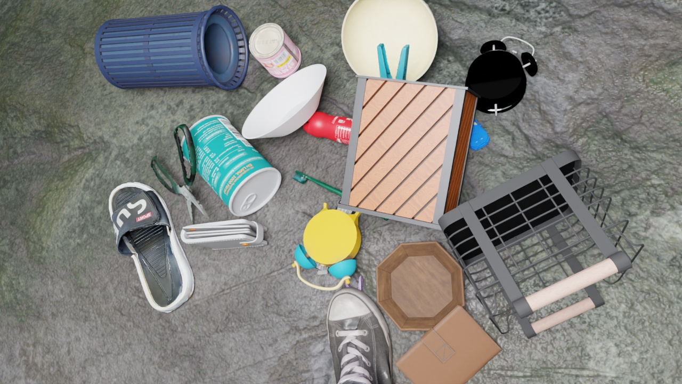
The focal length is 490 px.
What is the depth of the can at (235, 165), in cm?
80.8
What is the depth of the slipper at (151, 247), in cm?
85.4
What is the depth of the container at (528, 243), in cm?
57.1
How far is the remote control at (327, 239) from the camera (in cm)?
77.0
